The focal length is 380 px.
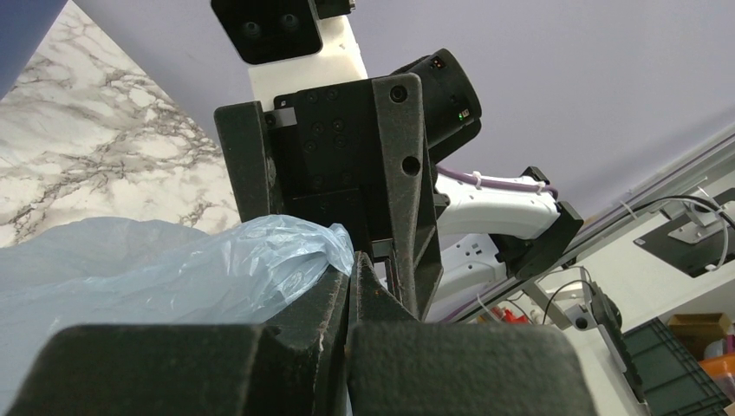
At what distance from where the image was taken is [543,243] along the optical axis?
0.449 m

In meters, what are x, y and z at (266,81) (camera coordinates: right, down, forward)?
(-0.052, -0.065, 0.186)

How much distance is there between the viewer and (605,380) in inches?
90.15

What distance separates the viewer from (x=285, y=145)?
186 millimetres

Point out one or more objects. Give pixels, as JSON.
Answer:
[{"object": "bag", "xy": [173, 269]}]

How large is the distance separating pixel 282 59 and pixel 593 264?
2.991m

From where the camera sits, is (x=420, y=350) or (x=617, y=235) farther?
(x=617, y=235)

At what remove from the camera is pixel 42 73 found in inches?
21.23

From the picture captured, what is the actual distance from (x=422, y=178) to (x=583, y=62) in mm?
613

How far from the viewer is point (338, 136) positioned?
0.182m

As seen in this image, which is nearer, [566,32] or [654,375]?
[566,32]

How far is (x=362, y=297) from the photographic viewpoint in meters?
0.096

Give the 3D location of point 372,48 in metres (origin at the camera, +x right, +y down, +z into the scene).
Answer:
(0.002, -0.299, 0.682)

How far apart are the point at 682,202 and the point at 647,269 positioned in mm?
2186

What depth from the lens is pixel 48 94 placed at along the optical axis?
526 millimetres

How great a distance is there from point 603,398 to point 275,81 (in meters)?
2.762

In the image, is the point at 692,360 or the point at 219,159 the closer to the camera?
the point at 219,159

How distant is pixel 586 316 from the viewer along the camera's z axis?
78.5 centimetres
